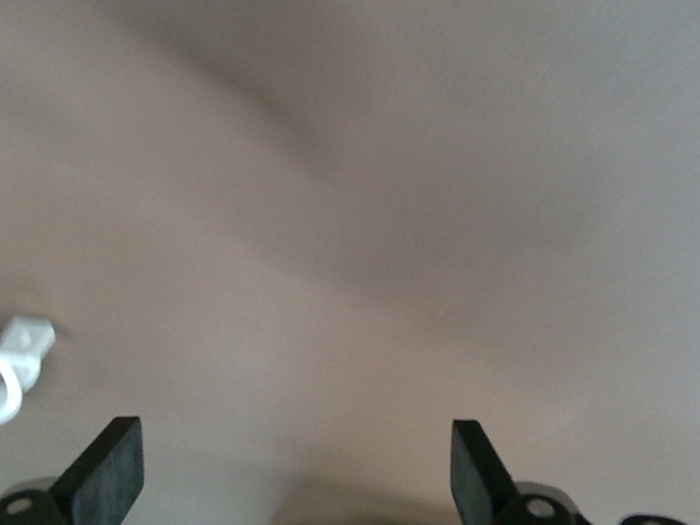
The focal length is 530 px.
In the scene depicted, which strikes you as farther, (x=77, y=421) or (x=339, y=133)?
(x=77, y=421)

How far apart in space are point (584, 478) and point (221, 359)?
0.27 meters

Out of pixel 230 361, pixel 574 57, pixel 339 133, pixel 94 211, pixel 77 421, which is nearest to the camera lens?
pixel 574 57

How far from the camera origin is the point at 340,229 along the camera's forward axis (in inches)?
8.96

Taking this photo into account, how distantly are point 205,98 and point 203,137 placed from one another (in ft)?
0.06

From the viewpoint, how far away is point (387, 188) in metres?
0.21

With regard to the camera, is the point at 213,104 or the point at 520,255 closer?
the point at 213,104

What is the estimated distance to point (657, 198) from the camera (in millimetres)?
207

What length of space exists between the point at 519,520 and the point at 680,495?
0.38 m

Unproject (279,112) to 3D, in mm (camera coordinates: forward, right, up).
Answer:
(189, -26, 55)

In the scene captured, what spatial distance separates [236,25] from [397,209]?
9.4 centimetres

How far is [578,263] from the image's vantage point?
234 mm

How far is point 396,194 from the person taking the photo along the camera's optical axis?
212 mm

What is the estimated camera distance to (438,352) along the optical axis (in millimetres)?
286

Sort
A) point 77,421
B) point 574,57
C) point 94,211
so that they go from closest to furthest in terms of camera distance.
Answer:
point 574,57 → point 94,211 → point 77,421

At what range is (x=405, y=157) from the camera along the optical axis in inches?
7.87

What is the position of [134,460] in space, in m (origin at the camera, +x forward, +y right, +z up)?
(0.145, -0.060, -0.055)

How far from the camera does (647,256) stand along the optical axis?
9.03 inches

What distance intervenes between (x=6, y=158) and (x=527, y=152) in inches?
8.22

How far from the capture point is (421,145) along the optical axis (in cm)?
19.6

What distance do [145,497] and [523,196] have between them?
0.43m

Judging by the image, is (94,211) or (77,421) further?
(77,421)

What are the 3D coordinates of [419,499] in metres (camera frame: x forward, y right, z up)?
(0.431, 0.056, -0.192)
